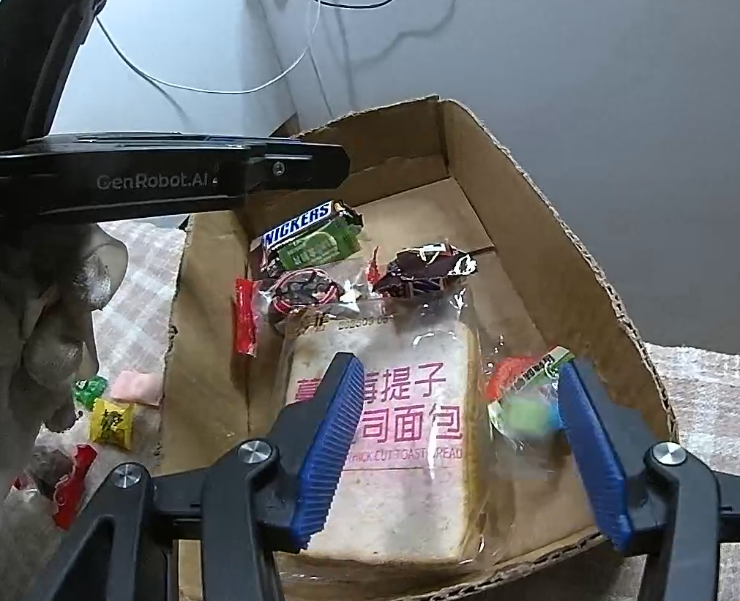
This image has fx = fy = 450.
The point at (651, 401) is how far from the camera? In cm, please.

11.9cm.

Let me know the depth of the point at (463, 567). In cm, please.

12.4cm.

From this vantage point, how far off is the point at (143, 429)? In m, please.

0.241m.

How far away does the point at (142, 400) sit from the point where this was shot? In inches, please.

9.8in.

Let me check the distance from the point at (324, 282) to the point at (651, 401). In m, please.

0.165m.

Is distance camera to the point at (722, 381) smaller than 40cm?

Yes.

